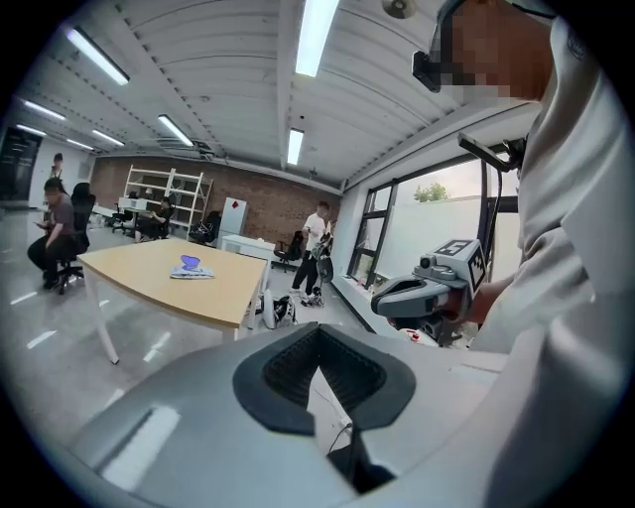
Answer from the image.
**From where this photo was taken, how far away is the point at (190, 269) (m)? Answer in JSON.**
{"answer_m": 0.66}

**Estimate how far from the lens pixel (384, 252) is. I need it in m. Answer in JSON.**
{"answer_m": 2.71}

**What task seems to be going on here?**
Someone operating hand-held grippers, perhaps recording demonstrations

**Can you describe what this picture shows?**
A fisheye view from a gripper shows a bright room with a light wood-topped table, several people sitting or standing, office chairs, white shelving, a brick wall and large windows, with a person in a pale shirt close by on the right.

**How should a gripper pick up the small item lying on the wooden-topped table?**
Pinch it gently from above

